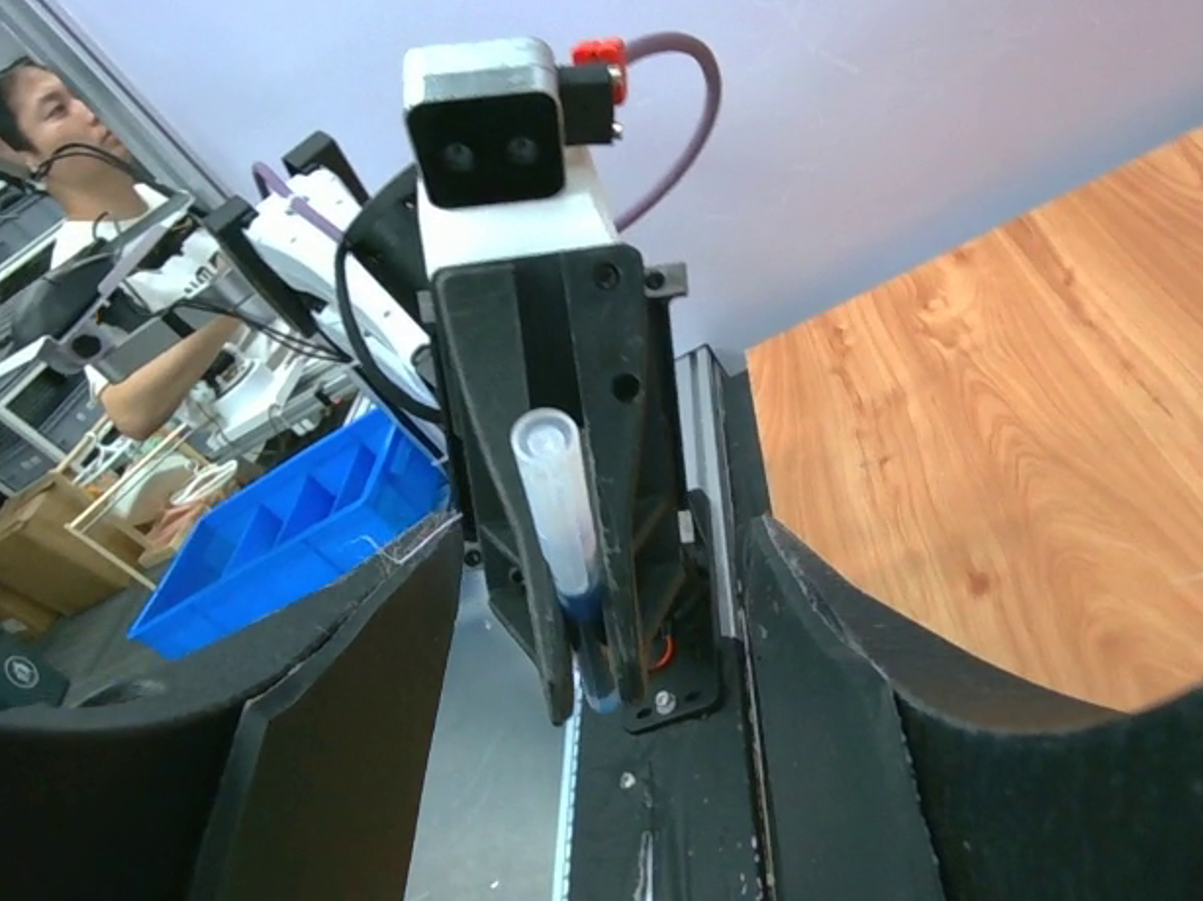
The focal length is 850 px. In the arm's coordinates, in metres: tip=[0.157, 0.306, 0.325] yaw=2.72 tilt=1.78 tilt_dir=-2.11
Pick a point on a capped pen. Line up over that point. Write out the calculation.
Capped pen: pixel (555, 500)
Spot straight below the gripper: (603, 536)
Offset right in the image ≈ -0.005 m
Offset up in the image ≈ 0.003 m
Image right, in the arm's axes = (cos(yaw), sin(yaw)) = (cos(2.72), sin(2.72)) = (-0.912, 0.409)
Image up, in the arm's axes = (-sin(yaw), cos(yaw)) = (-0.409, -0.912)
Move = offset right · image right + offset up · image up = -0.005 · (-0.912, 0.409) + 0.003 · (-0.409, -0.912) = (0.003, -0.005) m
Goal = tip + move = (0.157, 0.306) + (0.003, -0.005) = (0.160, 0.301) m
Length of the move = √(0.003² + (-0.005)²) = 0.006 m
Lined up before the move (within 0.02 m)? 0.006 < 0.02, so yes
